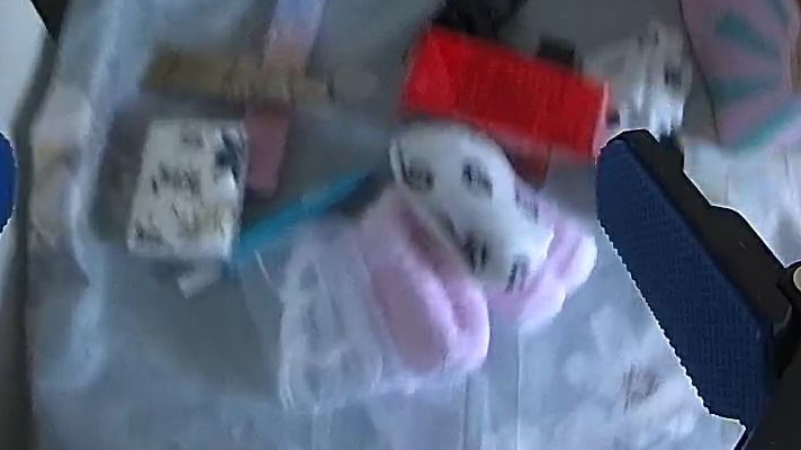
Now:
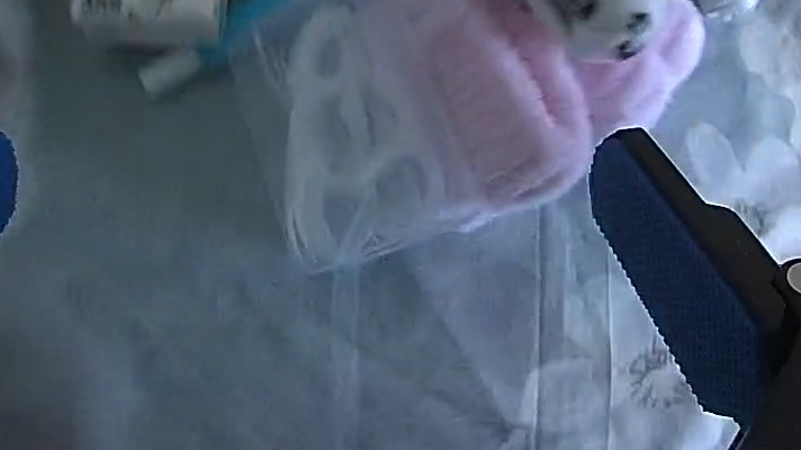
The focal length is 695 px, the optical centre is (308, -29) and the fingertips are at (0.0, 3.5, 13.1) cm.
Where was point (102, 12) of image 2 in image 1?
[150, 245]
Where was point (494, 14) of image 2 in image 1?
[423, 251]
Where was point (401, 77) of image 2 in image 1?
[356, 294]
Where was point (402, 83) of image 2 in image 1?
[357, 298]
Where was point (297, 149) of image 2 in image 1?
[286, 338]
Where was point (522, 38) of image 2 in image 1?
[442, 269]
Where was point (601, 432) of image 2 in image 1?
out of view
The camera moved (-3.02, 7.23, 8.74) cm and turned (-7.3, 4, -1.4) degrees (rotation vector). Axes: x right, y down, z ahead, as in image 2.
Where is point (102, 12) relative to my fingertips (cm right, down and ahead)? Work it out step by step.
Match in image 1: (150, 245)
Lens distortion: too large to triangulate
Estimated depth ≈ 23.0 cm
Right of the camera ≈ -7.0 cm
Down from the camera ≈ 1.4 cm
Offset = (right, down, depth) − fingertips = (-7.0, 1.4, 23.0) − (0.0, 3.5, 13.1) = (-7.0, -2.1, 9.9) cm
Between the fingers? no
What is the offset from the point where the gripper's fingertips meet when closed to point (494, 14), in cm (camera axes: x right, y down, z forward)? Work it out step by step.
Match in image 1: (423, 251)
Lens distortion: too large to triangulate
Estimated depth ≈ 20.6 cm
Right of the camera ≈ 5.7 cm
Down from the camera ≈ 1.3 cm
Offset = (right, down, depth) − fingertips = (5.7, 1.3, 20.6) − (0.0, 3.5, 13.1) = (5.7, -2.2, 7.5) cm
Between the fingers? no
